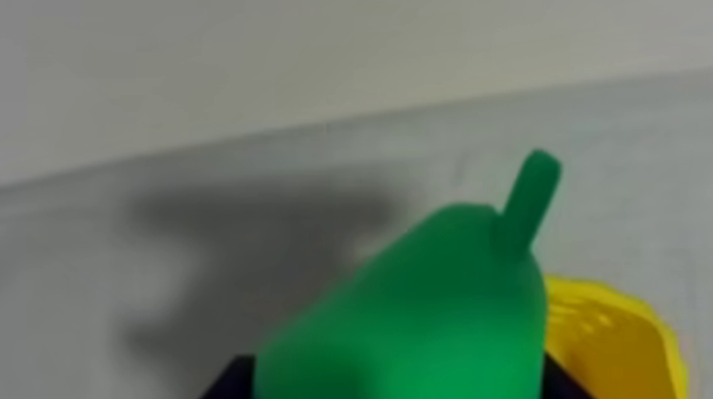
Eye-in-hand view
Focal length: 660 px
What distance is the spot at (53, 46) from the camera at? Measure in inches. Close to 13.5 in.
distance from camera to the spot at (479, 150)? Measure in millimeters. The spot at (479, 150) sits about 404 mm away.
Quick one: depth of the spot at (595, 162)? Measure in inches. Roughly 15.2 in.
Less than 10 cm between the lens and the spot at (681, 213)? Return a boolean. False
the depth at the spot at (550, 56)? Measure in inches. The spot at (550, 56) sits about 14.5 in away.
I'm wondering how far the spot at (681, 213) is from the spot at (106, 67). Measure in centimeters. My estimate is 35.6 cm.
